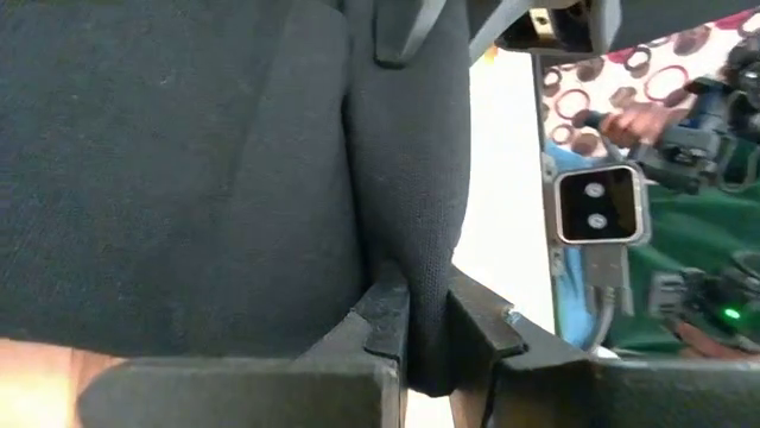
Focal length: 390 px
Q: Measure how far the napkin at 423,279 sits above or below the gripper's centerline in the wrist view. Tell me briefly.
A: I'd say 0.9 centimetres up.
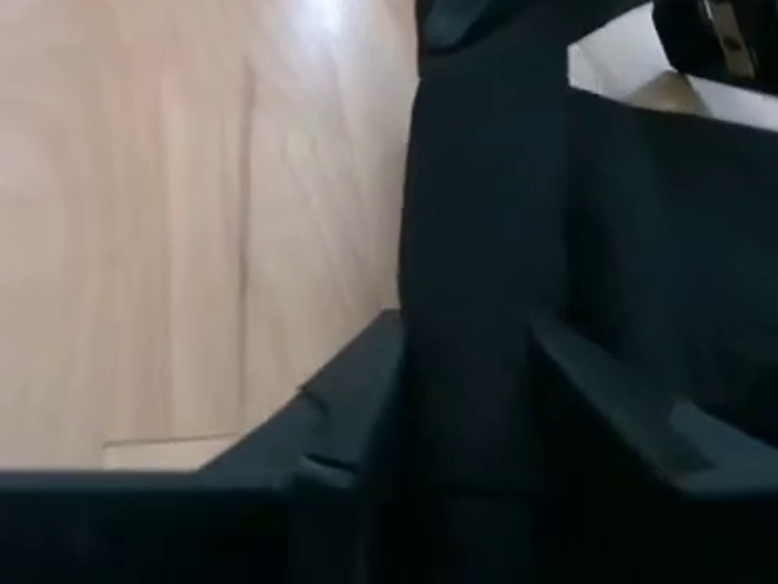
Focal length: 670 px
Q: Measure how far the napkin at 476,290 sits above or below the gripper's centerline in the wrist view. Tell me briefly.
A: I'd say 0.8 centimetres up.
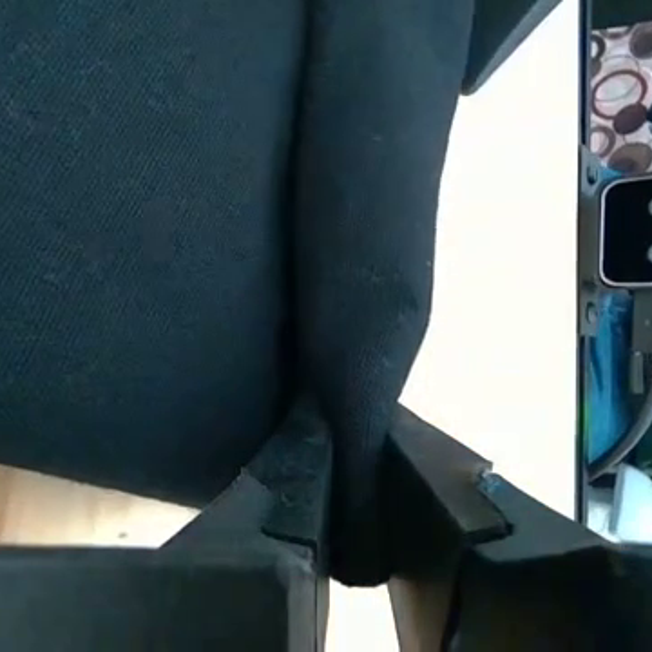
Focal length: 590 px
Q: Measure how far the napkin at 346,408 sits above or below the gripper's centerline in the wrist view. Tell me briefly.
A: I'd say 1.1 centimetres up.
